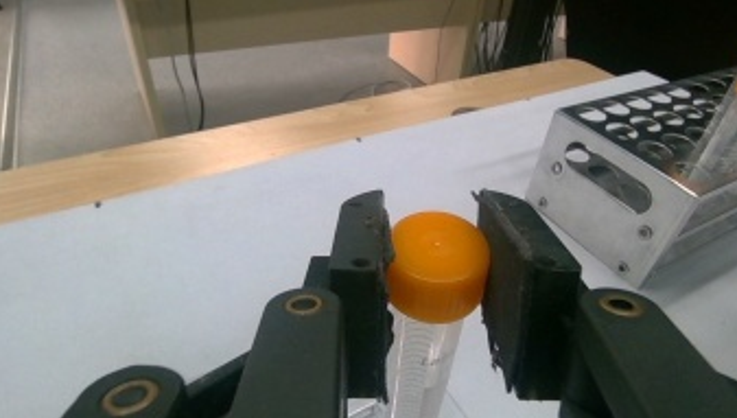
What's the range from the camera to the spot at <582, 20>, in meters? Approximately 1.35 metres.
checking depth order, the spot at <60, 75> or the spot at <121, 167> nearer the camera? It looks like the spot at <121, 167> is nearer.
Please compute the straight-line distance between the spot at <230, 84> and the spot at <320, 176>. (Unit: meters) Roughly 1.85 metres in a straight line.
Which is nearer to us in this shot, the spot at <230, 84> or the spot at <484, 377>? The spot at <484, 377>.
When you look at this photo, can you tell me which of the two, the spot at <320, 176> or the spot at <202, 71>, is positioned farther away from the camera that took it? My answer is the spot at <202, 71>.
